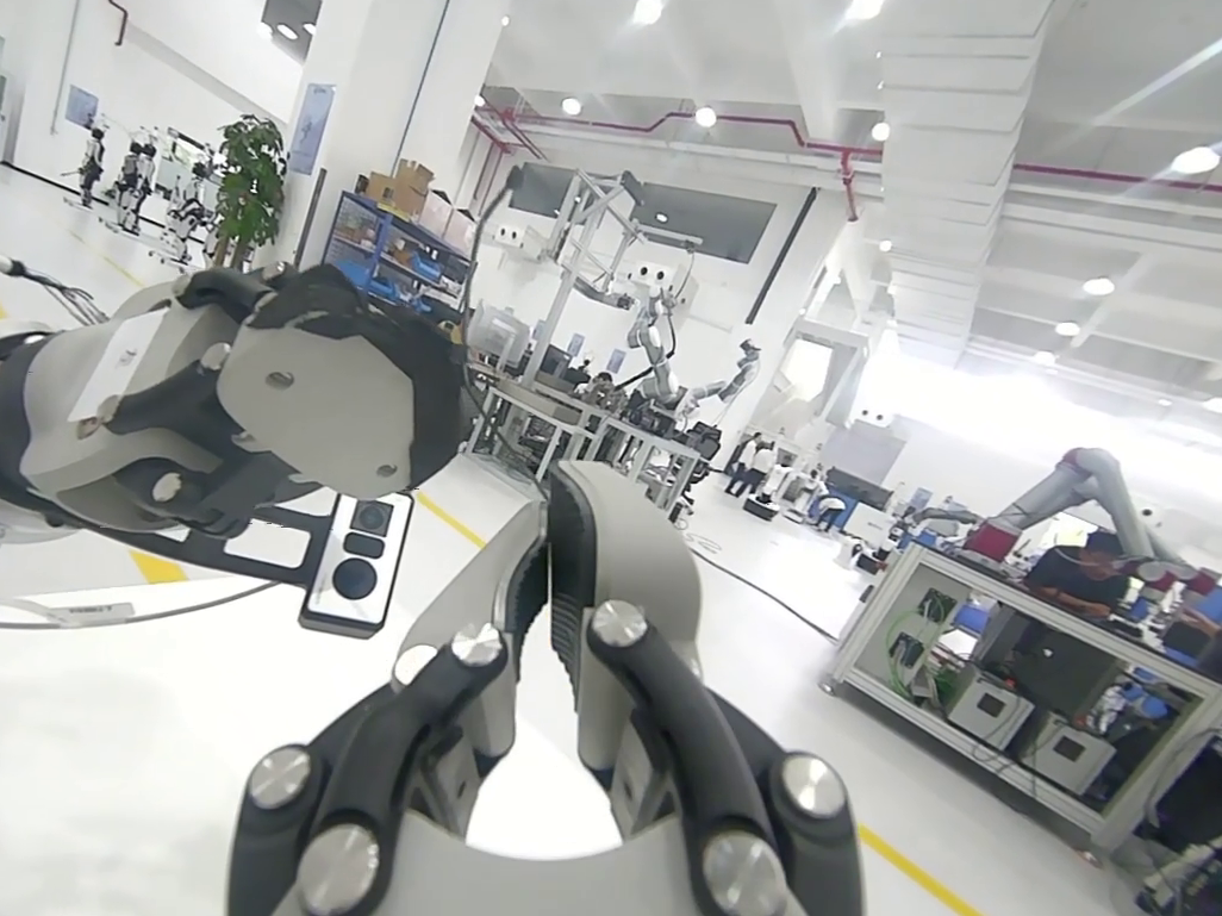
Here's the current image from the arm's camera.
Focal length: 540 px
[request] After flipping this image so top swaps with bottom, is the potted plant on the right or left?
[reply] left
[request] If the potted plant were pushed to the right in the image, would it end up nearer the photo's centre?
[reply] yes
